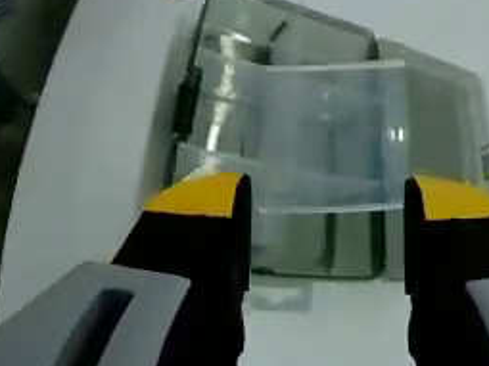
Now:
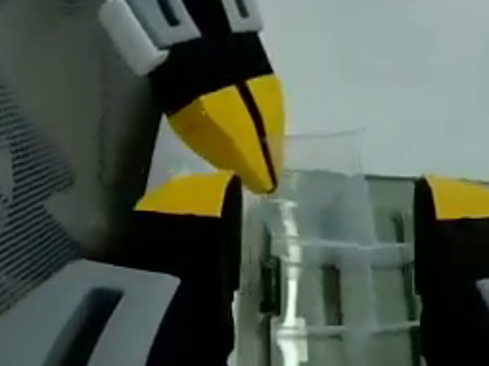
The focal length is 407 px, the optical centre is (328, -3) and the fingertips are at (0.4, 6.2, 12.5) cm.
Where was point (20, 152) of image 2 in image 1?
out of view
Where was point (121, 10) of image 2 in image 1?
out of view
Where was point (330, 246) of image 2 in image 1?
[260, 81]
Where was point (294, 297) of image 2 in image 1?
[212, 131]
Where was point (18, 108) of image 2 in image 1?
out of view
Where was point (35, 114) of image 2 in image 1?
out of view
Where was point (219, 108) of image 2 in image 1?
out of view
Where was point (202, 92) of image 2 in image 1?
out of view
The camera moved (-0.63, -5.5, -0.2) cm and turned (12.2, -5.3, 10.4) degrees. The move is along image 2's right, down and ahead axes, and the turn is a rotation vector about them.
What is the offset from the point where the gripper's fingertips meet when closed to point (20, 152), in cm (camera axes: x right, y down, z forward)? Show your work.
In image 1: out of view, so can't triangulate
Depth ≈ 17.3 cm
Right of the camera ≈ -18.0 cm
Down from the camera ≈ 9.0 cm
From the fingertips = (right, down, depth) - fingertips = (-18.0, 9.0, 17.3) - (0.4, 6.2, 12.5) = (-18.4, 2.8, 4.8) cm
Between the fingers? no
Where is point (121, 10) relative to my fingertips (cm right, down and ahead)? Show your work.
In image 1: out of view, so can't triangulate
Depth ≈ 13.7 cm
Right of the camera ≈ -7.7 cm
Down from the camera ≈ 0.5 cm
From the fingertips = (right, down, depth) - fingertips = (-7.7, 0.5, 13.7) - (0.4, 6.2, 12.5) = (-8.1, -5.7, 1.2) cm
Between the fingers? no
